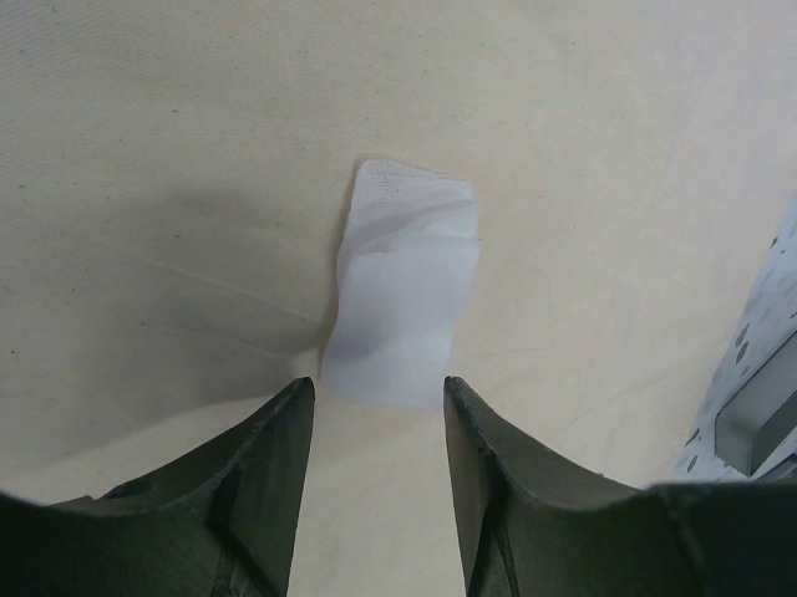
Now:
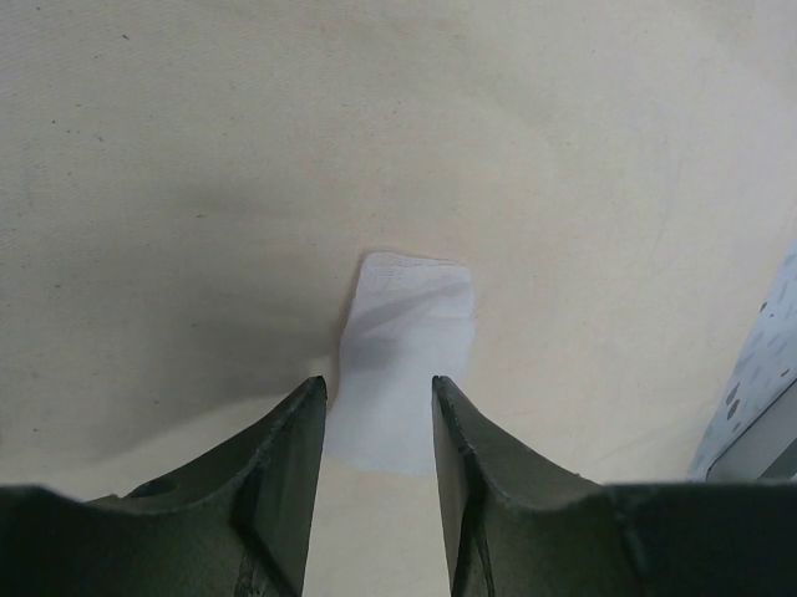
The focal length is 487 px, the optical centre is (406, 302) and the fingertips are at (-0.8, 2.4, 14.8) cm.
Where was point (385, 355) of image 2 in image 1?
[385, 279]
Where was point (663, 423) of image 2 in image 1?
[673, 363]
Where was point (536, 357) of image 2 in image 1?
[543, 287]
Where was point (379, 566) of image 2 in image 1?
[388, 508]
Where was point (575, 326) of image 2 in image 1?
[583, 254]
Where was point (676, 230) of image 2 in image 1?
[687, 151]
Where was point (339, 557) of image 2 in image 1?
[346, 499]
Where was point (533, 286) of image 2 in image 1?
[539, 208]
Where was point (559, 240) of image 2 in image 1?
[565, 157]
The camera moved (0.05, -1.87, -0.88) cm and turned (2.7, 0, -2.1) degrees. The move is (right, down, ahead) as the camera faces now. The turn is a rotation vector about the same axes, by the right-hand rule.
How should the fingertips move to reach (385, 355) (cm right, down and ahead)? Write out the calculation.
Same point in image 1: (385, 279)
Lens distortion: small
With the camera's turn undone = (385, 279) rotated by (-2.7, 0, 2.1) degrees = (385, 301)
Disparity in y = 301 - 355 = -54 px
Pixels from centre = 301 - 302 = -1 px
Depth = (focal length * move down - pixels from centre * move ahead) / disparity = (487 * (-1.87) - (-1) * (-0.88)) / (-54) = (-910.69 - 0.88) / (-54) = -911.57 / (-54) = 16.9 cm
Right of the camera = (x - centre x) * depth / focal length = (385 - 406) * 16.9 / 487 = -0.7 cm
Down from the camera = (y - centre y) * depth / focal length = (355 - 302) * 16.9 / 487 = 1.8 cm
From the fingertips = (right, down, depth) - fingertips = (-0.7, 1.8, 16.9) - (-0.8, 2.4, 14.8) = (0.1, -0.6, 2.1) cm
Between the fingers? no
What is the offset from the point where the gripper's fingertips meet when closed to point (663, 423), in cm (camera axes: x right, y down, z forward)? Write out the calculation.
Same point in image 1: (673, 363)
Lens distortion: small
With the camera's turn undone = (673, 363) rotated by (-2.7, 0, 2.1) degrees = (672, 396)
Disparity in y = 396 - 423 = -27 px
Pixels from centre = 396 - 302 = 94 px
Depth = (focal length * move down - pixels from centre * move ahead) / disparity = (487 * (-1.87) - 94 * (-0.88)) / (-27) = (-910.69 - (-82.72)) / (-27) = -827.97 / (-27) = 30.7 cm
Right of the camera ~ 16.4 cm
Down from the camera ~ 7.7 cm
From the fingertips = (right, down, depth) - fingertips = (16.4, 7.7, 30.7) - (-0.8, 2.4, 14.8) = (17.2, 5.3, 15.9) cm
Between the fingers? no
